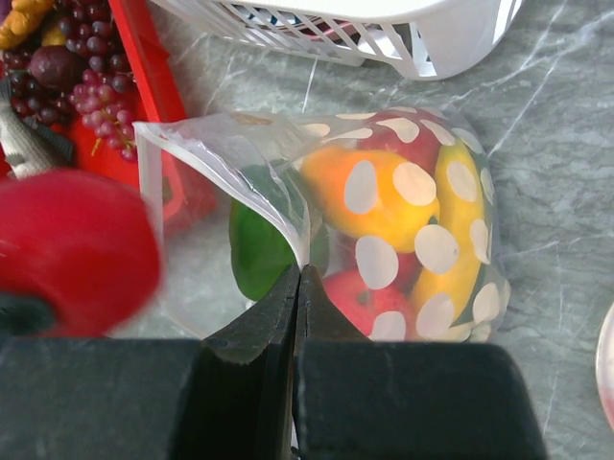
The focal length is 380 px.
Question: In three-dimensional space, how far apart are the surface at column 63, row 325 and the surface at column 230, row 95? No need to be exact. Write numbers in words.
Answer: fourteen inches

Question: Pick the farther one: the surface at column 206, row 66 or the surface at column 582, row 212.
Answer: the surface at column 206, row 66

Question: The surface at column 328, row 213 is how far from the camera? No need to be exact. Write numbers in words.
Answer: eight inches

Question: Distance of the surface at column 63, row 325 from the lens? No need to be exact. Write numbers in words.
Answer: five inches

Question: Which of the two, the surface at column 228, row 363 or the surface at column 419, row 73, is further from the camera?
Answer: the surface at column 419, row 73

Question: Work out how far the surface at column 230, row 95 is from the camera's viewpoint. No need to be exact. Write numbers in words.
Answer: seventeen inches

Question: Say how far the surface at column 228, row 363 is from the surface at column 328, row 213. No need to be exact. Write numbers in words.
Answer: six inches

Question: Distance of the surface at column 206, row 66 relative to the surface at column 419, row 73? No need to be exact. Write numbers in words.
Answer: ten inches

